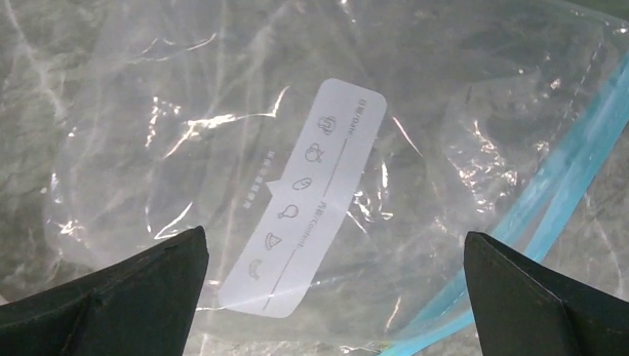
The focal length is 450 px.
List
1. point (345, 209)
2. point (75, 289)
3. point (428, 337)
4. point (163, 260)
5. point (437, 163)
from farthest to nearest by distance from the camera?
1. point (437, 163)
2. point (428, 337)
3. point (345, 209)
4. point (163, 260)
5. point (75, 289)

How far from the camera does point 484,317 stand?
0.12 m

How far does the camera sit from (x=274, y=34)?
11.55 inches

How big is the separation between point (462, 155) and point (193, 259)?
206 millimetres

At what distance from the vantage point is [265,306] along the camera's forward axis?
217 mm

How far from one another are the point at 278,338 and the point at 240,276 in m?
0.11

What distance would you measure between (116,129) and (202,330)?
0.15 m

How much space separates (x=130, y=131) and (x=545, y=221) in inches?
10.12

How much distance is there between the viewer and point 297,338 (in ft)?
1.00

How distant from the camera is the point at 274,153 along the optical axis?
23.4 centimetres

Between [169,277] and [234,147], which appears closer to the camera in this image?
[169,277]

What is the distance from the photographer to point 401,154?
11.56 inches

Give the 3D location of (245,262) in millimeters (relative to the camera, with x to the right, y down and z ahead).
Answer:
(-33, 41, 222)

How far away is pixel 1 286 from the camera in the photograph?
316 millimetres

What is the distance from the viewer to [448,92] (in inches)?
11.33

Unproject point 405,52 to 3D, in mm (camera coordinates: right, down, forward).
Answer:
(60, -82, 289)

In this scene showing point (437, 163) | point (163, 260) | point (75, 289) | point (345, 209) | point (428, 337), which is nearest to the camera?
point (75, 289)

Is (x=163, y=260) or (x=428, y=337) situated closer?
(x=163, y=260)

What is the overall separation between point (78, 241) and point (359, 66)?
0.724 feet

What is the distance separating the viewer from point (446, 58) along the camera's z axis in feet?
0.94

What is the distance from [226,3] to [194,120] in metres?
0.08

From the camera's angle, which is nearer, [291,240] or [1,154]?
[291,240]

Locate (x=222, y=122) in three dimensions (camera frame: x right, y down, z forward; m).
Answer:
(-0.060, -0.036, 0.300)
